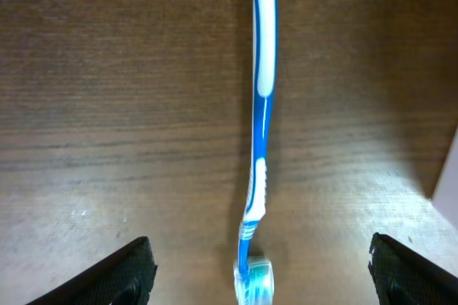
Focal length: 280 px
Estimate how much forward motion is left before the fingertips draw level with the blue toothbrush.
Estimated 4.8 cm.
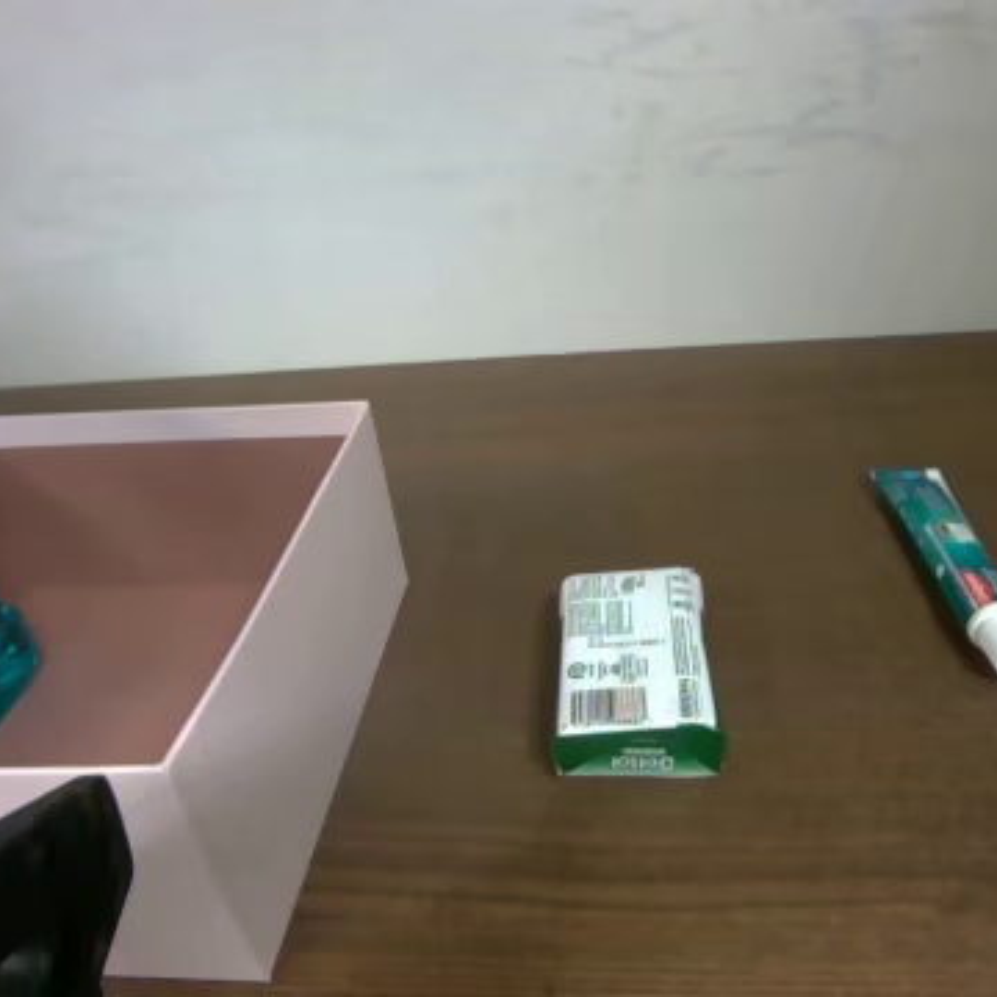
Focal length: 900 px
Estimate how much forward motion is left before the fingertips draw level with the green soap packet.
Estimated 16.1 cm.
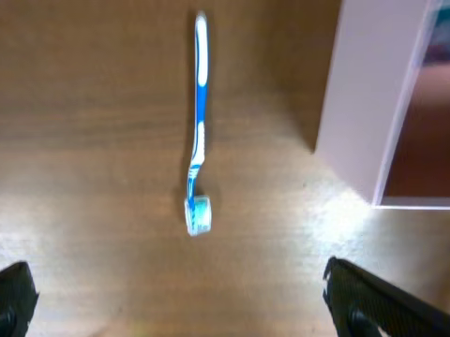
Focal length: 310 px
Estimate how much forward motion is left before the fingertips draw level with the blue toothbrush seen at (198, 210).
Estimated 17.1 cm.
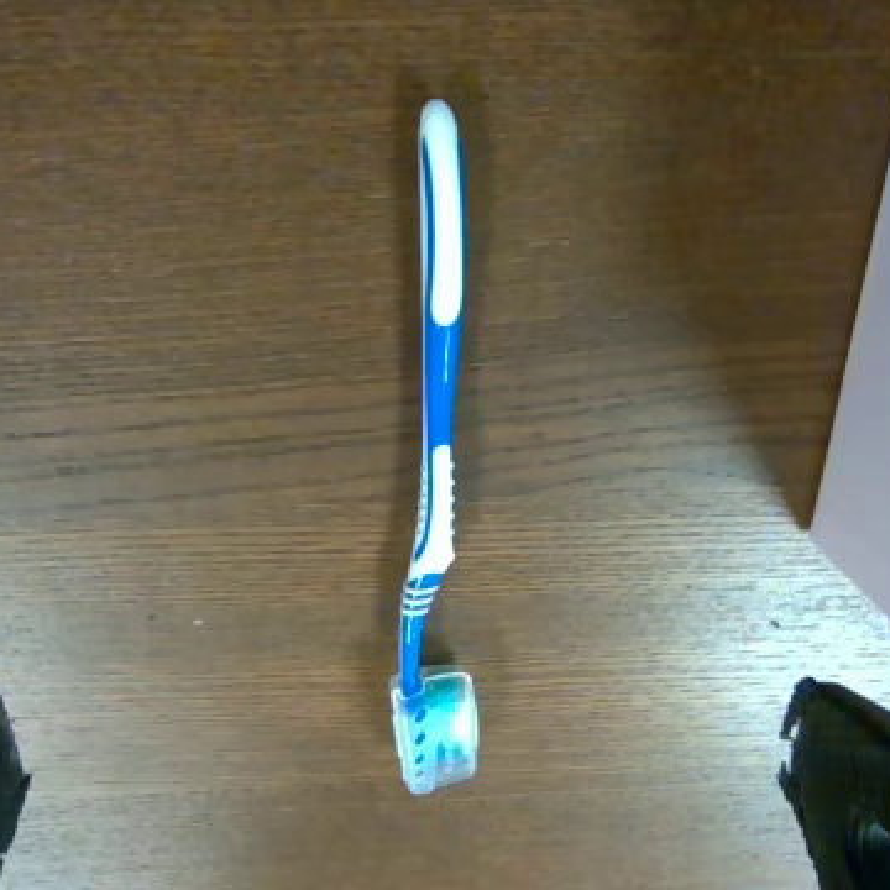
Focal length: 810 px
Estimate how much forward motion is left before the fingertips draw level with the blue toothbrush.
Estimated 10.7 cm.
